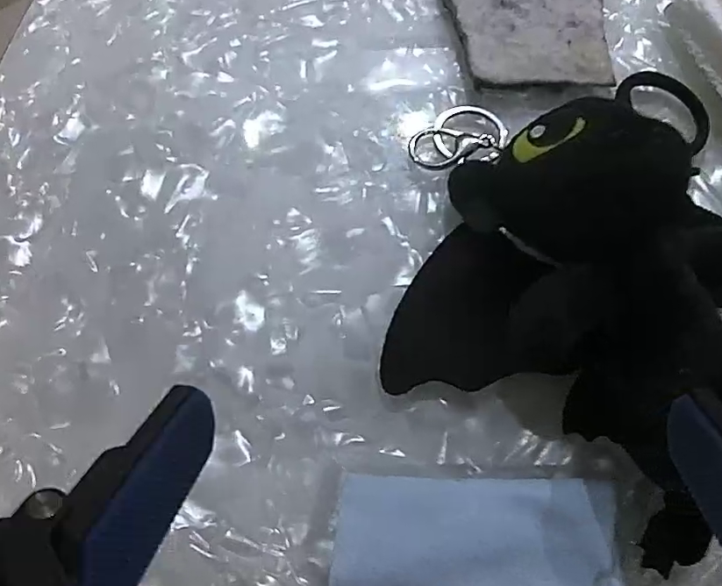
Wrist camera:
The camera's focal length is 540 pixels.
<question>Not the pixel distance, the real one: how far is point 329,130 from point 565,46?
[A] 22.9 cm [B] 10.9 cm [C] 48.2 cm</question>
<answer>B</answer>
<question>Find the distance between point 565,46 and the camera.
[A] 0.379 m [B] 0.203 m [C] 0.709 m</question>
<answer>B</answer>
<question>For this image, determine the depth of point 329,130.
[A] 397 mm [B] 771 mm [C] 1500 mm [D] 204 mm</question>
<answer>D</answer>
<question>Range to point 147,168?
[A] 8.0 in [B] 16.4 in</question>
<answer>A</answer>
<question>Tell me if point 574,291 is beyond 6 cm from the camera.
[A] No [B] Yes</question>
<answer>B</answer>
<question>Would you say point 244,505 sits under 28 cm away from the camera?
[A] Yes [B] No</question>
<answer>A</answer>
